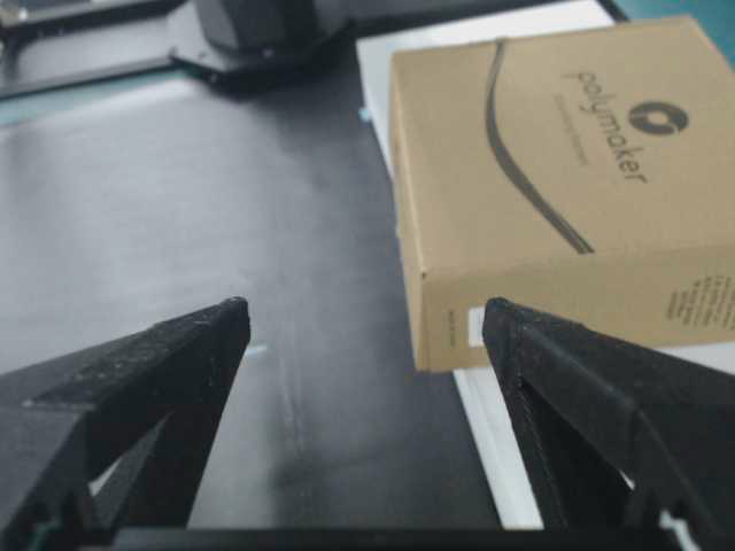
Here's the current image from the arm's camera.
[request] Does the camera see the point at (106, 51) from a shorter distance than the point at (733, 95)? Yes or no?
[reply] no
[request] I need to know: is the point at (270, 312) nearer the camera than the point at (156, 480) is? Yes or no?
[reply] no
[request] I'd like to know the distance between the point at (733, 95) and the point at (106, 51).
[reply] about 54.1 centimetres
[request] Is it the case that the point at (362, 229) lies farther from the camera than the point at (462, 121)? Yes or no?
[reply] yes
